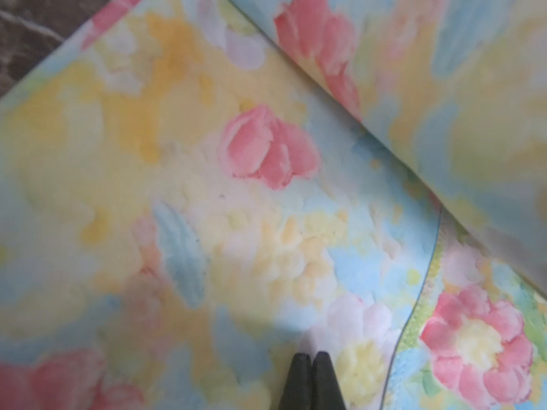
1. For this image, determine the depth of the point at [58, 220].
8.6 cm.
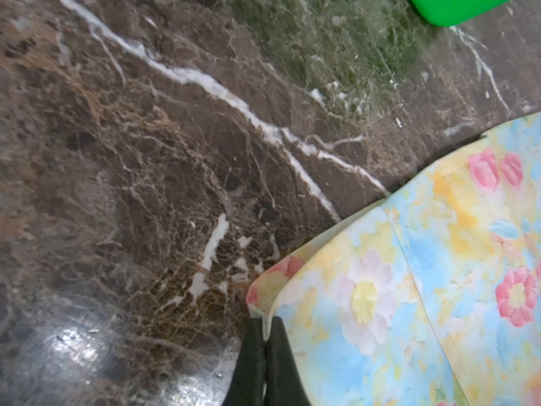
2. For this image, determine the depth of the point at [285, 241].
12.7 cm.
